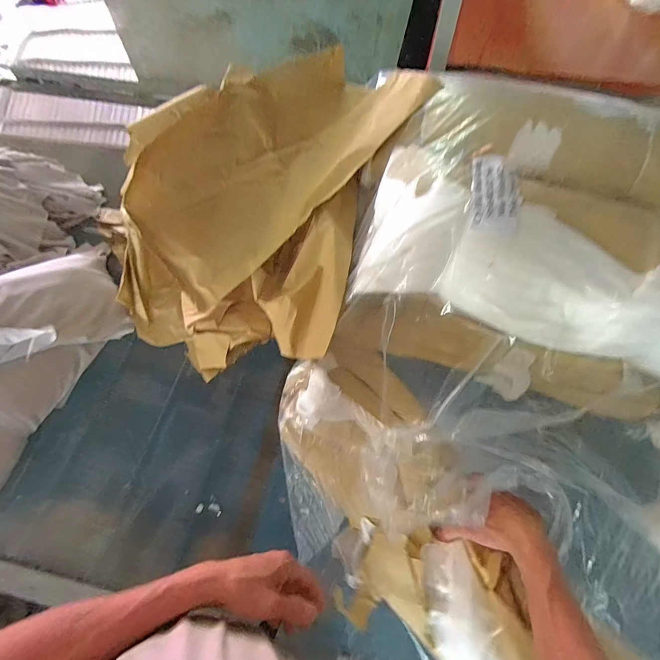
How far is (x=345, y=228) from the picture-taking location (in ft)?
1.987

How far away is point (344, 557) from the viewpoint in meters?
0.546

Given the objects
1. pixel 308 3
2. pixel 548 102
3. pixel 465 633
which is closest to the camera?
pixel 465 633

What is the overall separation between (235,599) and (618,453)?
1.961 ft

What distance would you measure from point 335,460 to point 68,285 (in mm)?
600

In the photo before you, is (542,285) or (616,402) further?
(616,402)

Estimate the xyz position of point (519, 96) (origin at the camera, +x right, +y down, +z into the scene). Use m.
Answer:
(0.293, -0.361, 0.559)

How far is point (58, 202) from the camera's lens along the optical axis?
87.8cm

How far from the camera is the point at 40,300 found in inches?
25.64

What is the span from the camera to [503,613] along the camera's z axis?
0.411m

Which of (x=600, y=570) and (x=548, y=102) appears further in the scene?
(x=548, y=102)

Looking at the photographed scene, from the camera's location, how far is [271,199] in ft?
2.151

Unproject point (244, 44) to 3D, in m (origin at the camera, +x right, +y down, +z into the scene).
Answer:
(-0.280, -0.935, 1.184)

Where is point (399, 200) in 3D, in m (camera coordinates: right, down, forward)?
(0.101, -0.188, 0.526)

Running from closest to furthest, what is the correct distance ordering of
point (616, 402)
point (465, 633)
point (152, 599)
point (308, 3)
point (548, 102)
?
point (152, 599), point (465, 633), point (548, 102), point (616, 402), point (308, 3)

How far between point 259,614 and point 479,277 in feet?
1.539

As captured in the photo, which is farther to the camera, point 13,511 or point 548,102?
point 13,511

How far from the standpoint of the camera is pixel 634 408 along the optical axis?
599 mm

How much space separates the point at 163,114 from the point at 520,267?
593 mm

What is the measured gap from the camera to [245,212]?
0.638 metres

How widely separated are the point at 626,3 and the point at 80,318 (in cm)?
166.1

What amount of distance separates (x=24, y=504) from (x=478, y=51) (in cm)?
143.0

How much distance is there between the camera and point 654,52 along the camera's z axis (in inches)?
40.98
